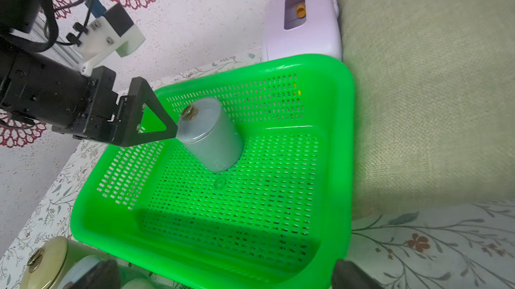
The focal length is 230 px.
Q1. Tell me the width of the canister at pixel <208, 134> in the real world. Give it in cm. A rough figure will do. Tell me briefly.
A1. Roughly 8cm.

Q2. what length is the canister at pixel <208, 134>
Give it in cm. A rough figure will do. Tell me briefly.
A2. 11cm.

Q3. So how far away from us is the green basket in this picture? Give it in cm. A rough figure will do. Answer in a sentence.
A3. It's about 31cm away.

